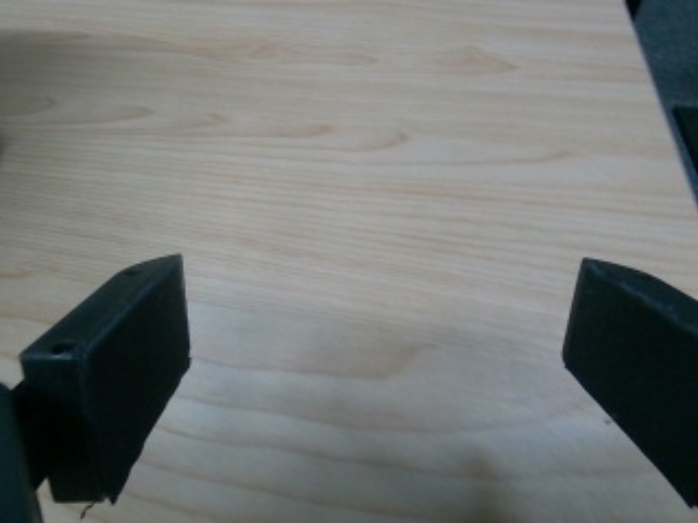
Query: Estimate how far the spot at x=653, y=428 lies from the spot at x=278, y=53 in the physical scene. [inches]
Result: 9 in
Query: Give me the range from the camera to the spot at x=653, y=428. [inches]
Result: 3 in
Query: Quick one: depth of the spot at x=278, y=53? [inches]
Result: 10 in
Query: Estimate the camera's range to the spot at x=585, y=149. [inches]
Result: 8 in
